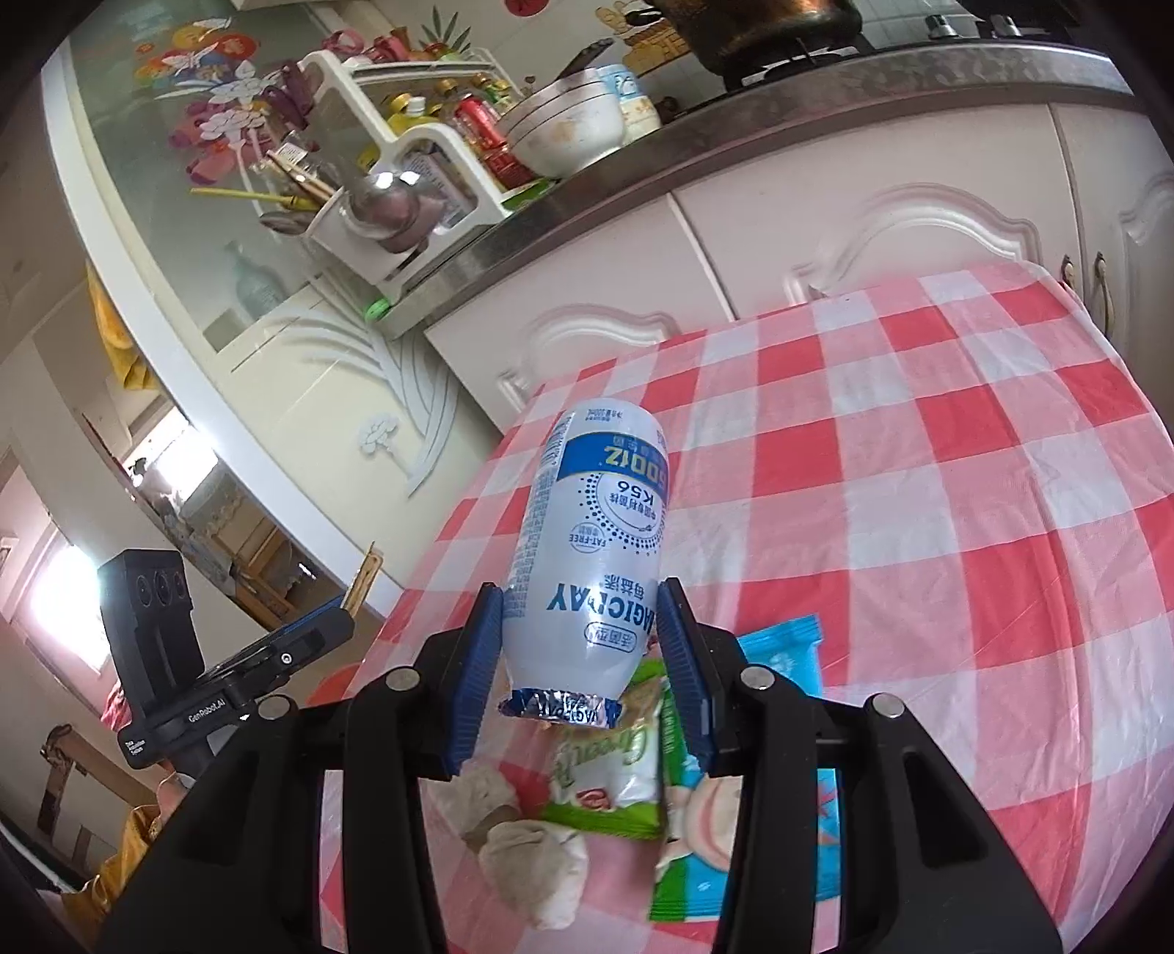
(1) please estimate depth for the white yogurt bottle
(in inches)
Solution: Close to 4.1 inches.
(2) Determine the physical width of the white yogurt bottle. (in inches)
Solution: Best guess: 1.5 inches.
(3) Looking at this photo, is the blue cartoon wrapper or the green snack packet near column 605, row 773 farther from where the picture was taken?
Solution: The green snack packet sits farther back.
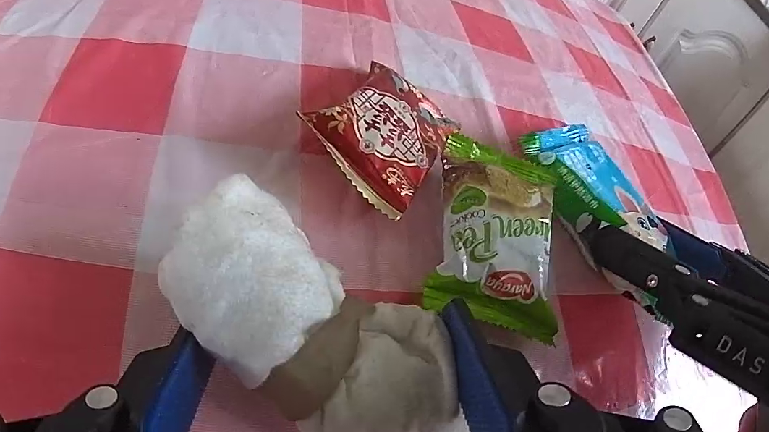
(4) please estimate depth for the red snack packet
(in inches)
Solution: Close to 6.6 inches.
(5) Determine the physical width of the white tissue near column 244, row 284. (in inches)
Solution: Best guess: 1.4 inches.
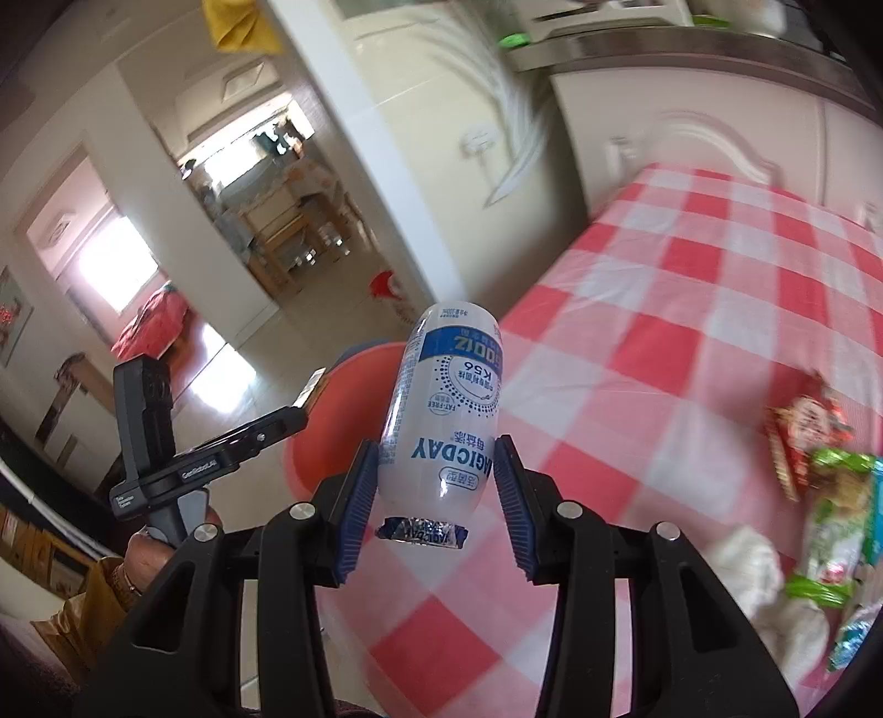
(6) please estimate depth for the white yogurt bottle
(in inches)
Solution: Close to 4.1 inches.
